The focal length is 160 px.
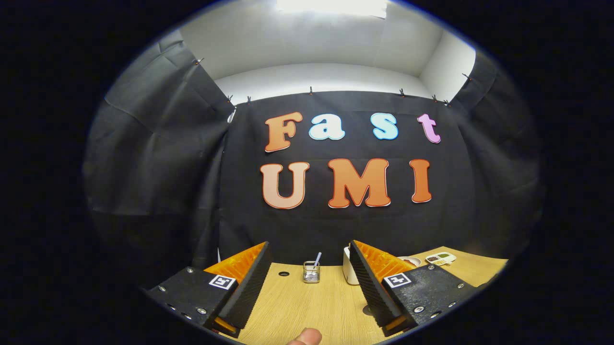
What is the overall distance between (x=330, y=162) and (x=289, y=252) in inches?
24.78

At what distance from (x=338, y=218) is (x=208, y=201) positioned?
78.9 centimetres

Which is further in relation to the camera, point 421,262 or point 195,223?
point 195,223

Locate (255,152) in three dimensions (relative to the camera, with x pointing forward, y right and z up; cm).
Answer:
(99.1, -37.6, 20.3)

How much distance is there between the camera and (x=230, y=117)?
116.2cm

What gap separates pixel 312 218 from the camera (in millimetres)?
814

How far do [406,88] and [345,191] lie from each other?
190.0 cm

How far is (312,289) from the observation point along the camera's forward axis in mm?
479

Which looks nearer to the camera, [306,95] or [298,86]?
[306,95]

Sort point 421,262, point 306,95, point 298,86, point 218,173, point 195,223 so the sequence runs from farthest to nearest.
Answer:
point 298,86 → point 306,95 → point 218,173 → point 195,223 → point 421,262

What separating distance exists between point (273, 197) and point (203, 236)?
1.776ft

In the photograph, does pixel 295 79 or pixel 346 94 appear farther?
pixel 295 79

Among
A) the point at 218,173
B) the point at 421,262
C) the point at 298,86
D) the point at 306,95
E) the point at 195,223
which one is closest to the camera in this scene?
the point at 421,262

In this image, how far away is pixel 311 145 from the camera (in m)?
0.94

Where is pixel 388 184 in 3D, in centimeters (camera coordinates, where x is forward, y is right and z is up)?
(81.1, 43.3, -3.7)

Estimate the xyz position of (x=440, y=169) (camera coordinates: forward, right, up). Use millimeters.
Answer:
(800, 867, 67)

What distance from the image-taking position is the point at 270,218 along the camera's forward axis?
0.85 metres

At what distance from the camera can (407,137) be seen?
88.8 centimetres

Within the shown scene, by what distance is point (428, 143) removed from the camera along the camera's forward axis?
862 millimetres

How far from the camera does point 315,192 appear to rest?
848 millimetres

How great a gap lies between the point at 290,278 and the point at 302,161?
72.6 centimetres

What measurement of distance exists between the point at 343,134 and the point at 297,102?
1.677ft

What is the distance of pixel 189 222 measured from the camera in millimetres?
662
